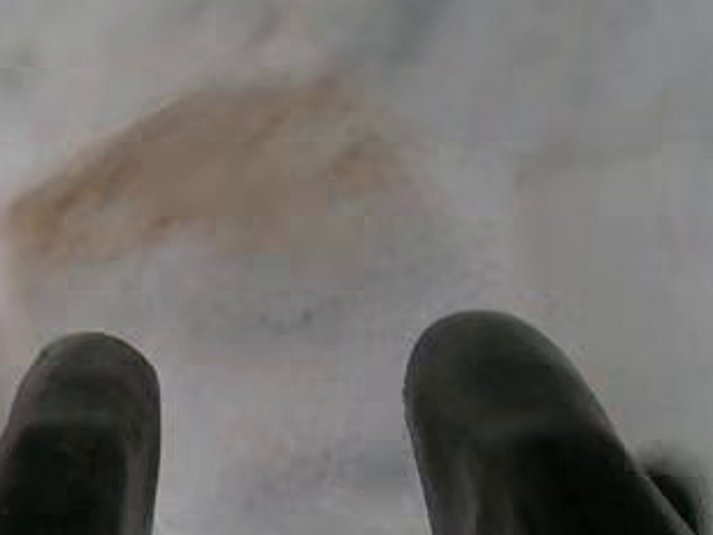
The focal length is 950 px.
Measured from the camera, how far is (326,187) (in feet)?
2.27

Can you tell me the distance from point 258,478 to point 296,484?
27mm

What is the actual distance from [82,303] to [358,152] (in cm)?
22.9

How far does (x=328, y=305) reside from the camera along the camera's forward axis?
2.222 ft

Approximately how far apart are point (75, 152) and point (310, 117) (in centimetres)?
17.3

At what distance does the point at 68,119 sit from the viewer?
66.8 cm

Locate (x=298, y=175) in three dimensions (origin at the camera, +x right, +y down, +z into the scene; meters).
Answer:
(-0.043, -0.066, 0.689)

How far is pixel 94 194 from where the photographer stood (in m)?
0.66

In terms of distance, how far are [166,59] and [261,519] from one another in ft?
1.12

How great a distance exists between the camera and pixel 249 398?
0.66m

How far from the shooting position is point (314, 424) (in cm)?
66.2

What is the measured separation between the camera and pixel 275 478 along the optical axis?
65.2cm

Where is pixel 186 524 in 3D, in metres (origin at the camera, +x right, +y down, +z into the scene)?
(-0.118, 0.180, 0.637)

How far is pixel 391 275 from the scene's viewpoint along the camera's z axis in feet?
2.26

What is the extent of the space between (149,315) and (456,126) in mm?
264

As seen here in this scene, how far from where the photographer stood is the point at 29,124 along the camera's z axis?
2.176 feet

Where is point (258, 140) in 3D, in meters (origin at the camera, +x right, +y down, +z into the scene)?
(-0.072, -0.091, 0.688)
